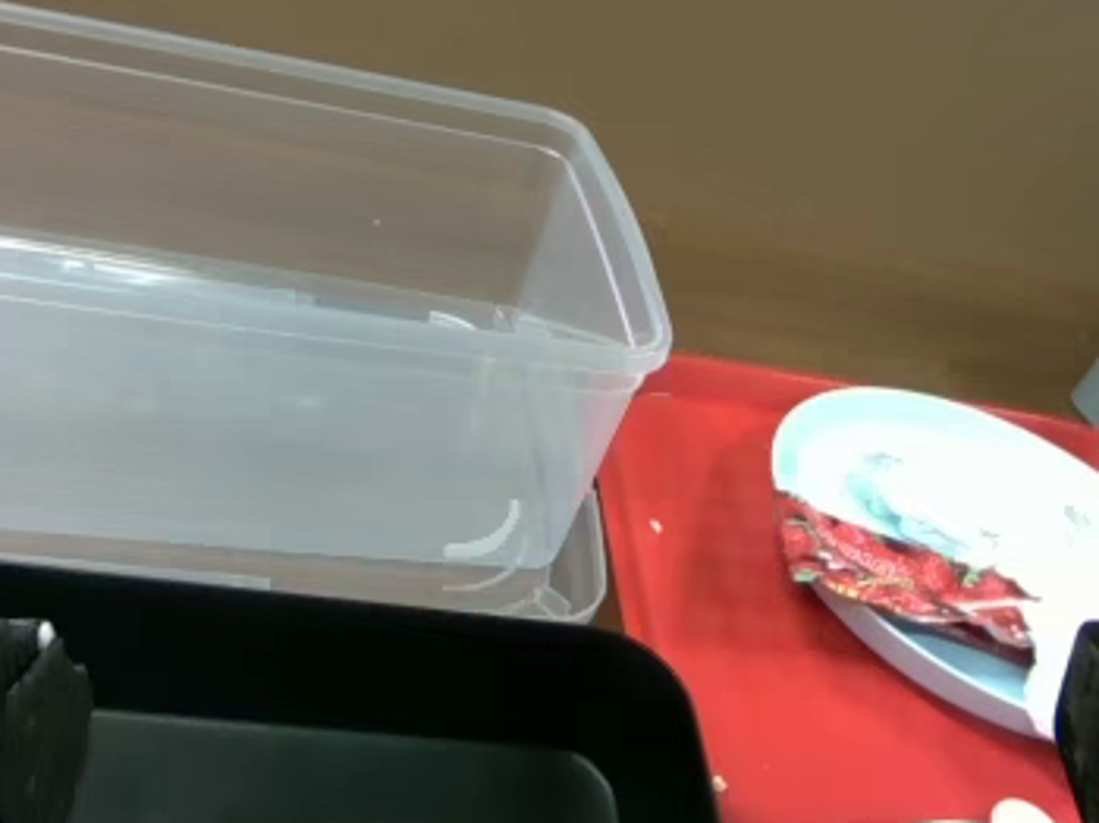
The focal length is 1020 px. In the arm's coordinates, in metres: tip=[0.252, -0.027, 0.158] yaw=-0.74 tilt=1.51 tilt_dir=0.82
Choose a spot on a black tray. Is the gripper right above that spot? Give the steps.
Black tray: pixel (337, 736)
Spot straight below the gripper: below the image
Offset right in the image ≈ -0.020 m
Offset up in the image ≈ 0.113 m
Image right, in the arm's axes = (cos(yaw), sin(yaw)) = (cos(-0.74), sin(-0.74)) = (0.738, -0.674)
Image up, in the arm's axes = (-sin(yaw), cos(yaw)) = (0.674, 0.738)
Move = offset right × image right + offset up × image up = -0.020 × (0.738, -0.674) + 0.113 × (0.674, 0.738) = (0.061, 0.097) m
Goal = tip + move = (0.252, -0.027) + (0.061, 0.097) = (0.313, 0.070) m
Length of the move = √(0.061² + 0.097²) = 0.115 m
Lined up (within 0.02 m)? 0.115 ≥ 0.02, so no
